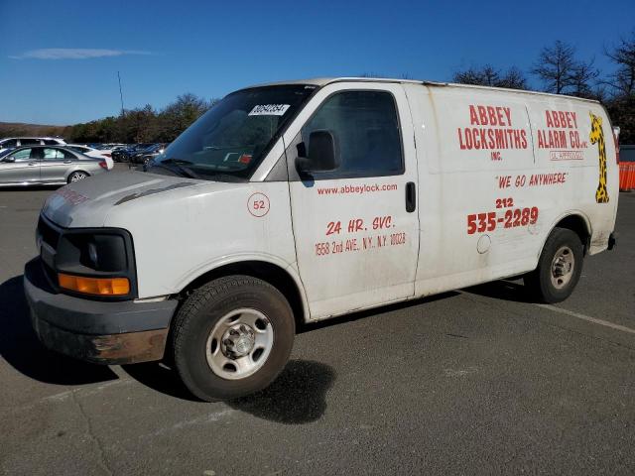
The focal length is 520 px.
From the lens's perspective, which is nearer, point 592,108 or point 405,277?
point 405,277

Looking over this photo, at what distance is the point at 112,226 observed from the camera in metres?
2.91

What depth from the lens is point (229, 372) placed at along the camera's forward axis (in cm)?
337

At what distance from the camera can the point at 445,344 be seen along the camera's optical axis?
14.3 feet

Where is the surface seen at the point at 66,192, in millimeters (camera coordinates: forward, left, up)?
(3705, 1779, 321)

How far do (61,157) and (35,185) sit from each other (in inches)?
51.8

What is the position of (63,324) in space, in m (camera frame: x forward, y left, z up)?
(2.97, 1.45, -0.49)

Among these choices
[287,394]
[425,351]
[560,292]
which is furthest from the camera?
[560,292]

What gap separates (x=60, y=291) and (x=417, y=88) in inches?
116

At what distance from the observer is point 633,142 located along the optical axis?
3058 cm

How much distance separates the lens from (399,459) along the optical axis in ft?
9.12

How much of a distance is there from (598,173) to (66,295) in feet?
16.7

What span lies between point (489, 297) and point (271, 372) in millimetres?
3102

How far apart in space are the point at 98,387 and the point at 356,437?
182 cm

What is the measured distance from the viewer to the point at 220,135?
394 cm

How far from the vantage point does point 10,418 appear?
3145 mm

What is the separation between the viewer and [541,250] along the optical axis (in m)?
5.05

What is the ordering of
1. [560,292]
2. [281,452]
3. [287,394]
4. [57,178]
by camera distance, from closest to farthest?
[281,452]
[287,394]
[560,292]
[57,178]

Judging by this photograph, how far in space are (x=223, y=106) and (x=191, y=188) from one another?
1.37 meters

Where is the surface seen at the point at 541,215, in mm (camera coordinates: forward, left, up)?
(4902, -2102, 210)

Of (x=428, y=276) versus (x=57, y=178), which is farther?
(x=57, y=178)

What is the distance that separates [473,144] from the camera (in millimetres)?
4332

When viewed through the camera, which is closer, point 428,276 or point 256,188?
point 256,188
